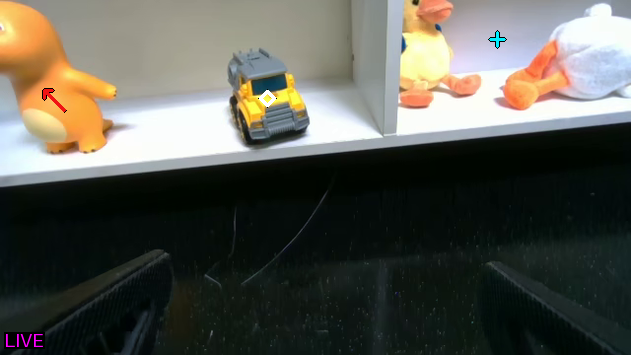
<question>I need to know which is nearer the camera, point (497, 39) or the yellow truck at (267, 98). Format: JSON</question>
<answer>{"value": "yellow truck at (267, 98)"}</answer>
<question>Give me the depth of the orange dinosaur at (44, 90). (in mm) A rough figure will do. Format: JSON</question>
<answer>{"value_mm": 285}</answer>
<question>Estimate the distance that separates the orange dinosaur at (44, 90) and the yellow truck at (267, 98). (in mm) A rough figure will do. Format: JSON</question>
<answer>{"value_mm": 202}</answer>
